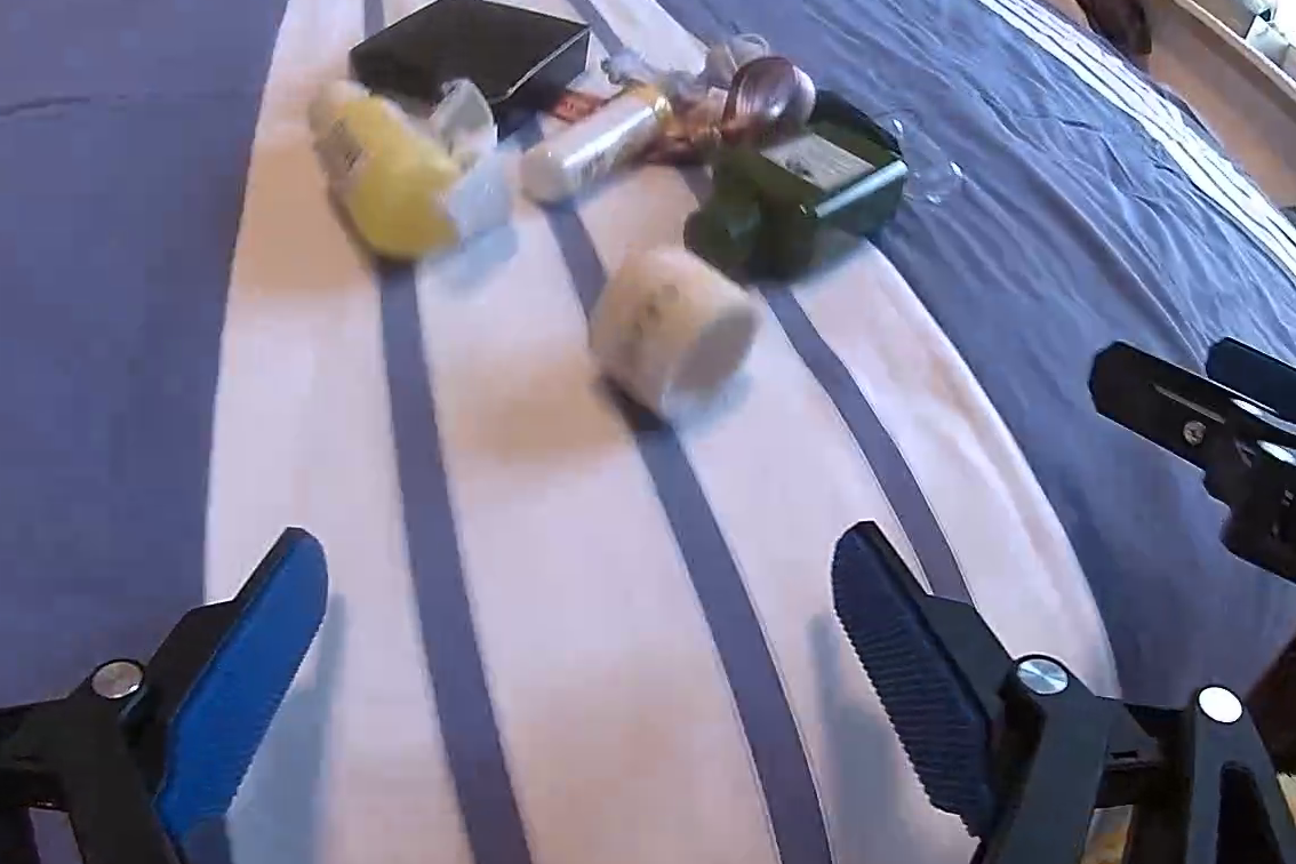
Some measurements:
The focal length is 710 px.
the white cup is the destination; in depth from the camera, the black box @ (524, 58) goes closer
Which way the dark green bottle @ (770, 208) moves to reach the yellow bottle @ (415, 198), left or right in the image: left.
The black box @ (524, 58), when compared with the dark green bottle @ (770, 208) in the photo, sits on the left.
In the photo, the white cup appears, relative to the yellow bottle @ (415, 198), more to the right.
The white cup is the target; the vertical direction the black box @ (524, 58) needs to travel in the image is down.
